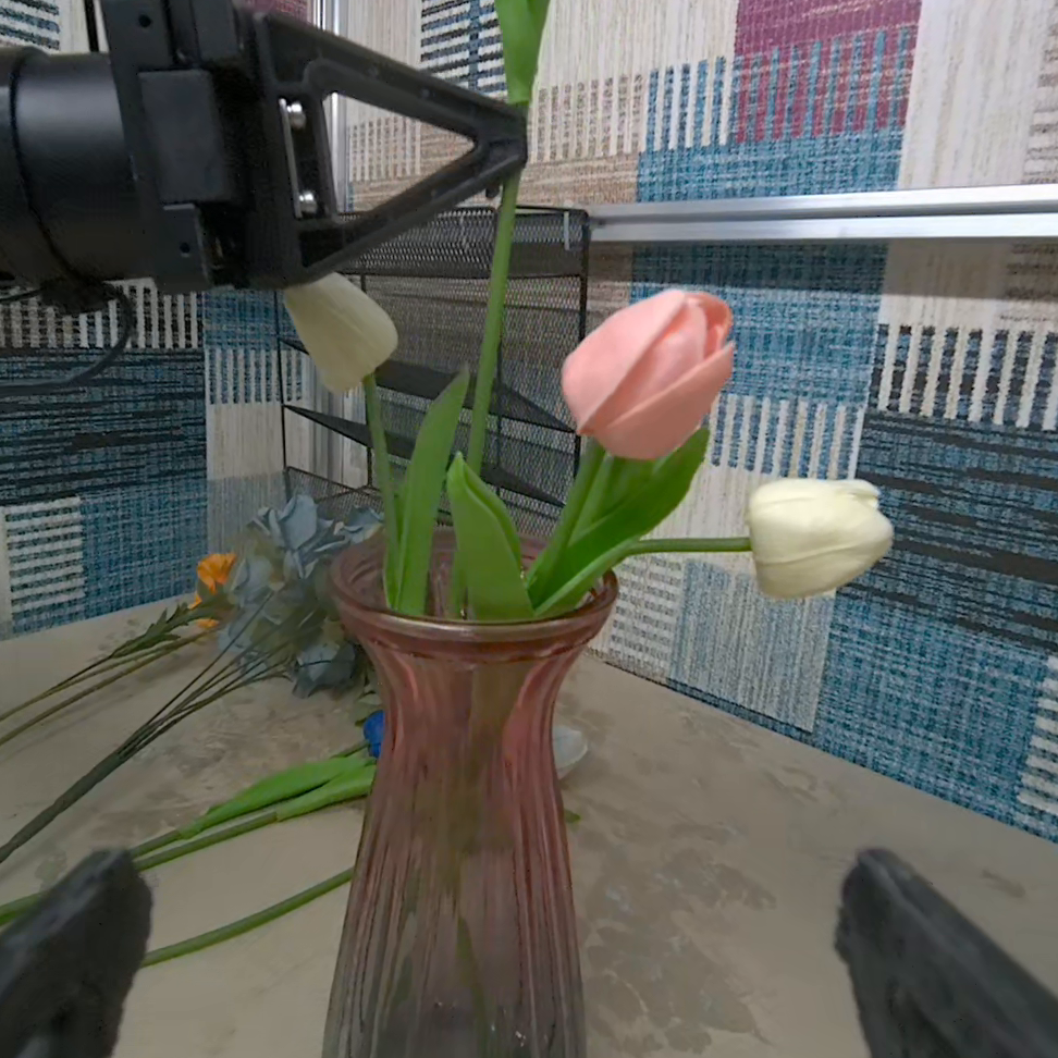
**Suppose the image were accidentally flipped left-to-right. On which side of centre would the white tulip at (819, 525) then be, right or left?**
Left

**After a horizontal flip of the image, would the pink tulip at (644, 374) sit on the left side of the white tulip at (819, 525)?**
No

